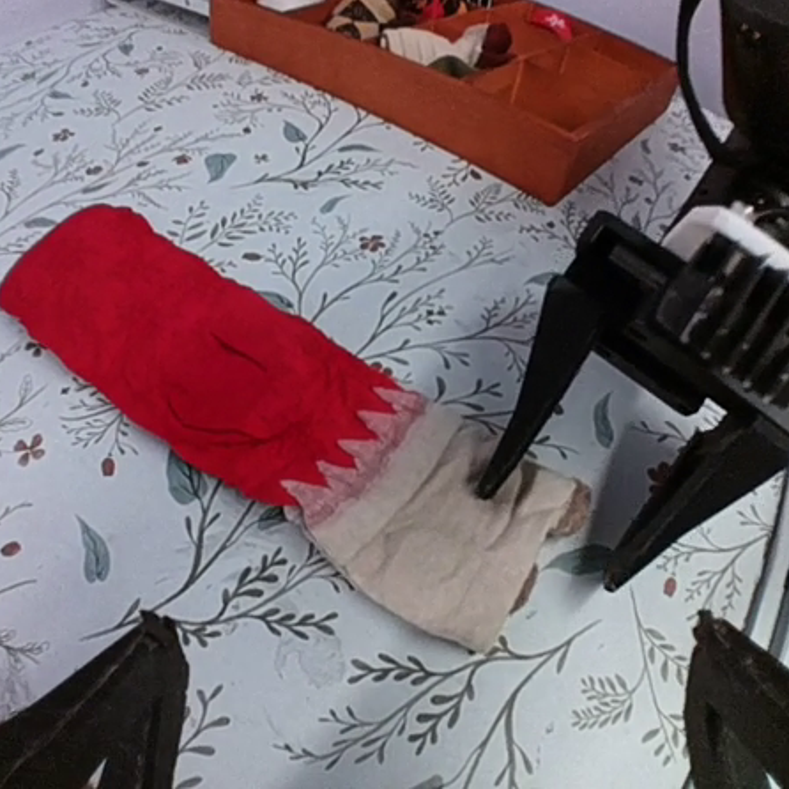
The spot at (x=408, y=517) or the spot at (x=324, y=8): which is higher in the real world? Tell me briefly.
The spot at (x=324, y=8) is higher.
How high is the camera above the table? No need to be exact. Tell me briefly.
It's 20 centimetres up.
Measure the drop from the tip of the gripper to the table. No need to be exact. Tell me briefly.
I'd estimate 9 centimetres.
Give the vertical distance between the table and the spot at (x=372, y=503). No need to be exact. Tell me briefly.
Its height is 2 centimetres.
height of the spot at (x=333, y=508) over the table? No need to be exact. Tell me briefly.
Its height is 2 centimetres.
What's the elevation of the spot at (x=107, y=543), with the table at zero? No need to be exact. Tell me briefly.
It's 0 centimetres up.
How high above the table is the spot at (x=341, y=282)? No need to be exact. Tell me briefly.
Its height is 0 centimetres.
